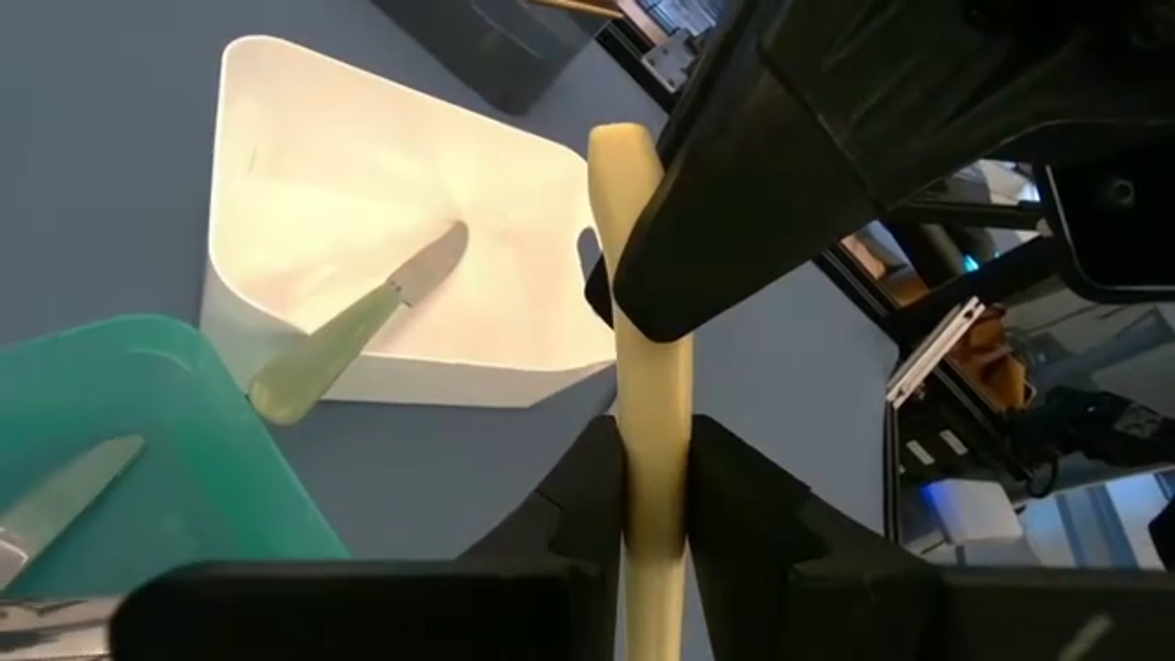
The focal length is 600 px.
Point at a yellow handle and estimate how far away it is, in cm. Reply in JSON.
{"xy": [654, 366], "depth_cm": 8.8}
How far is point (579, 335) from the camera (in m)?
0.34
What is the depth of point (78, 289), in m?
0.23
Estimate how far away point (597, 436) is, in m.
0.10
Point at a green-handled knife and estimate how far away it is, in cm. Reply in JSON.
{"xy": [33, 522], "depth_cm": 18.7}
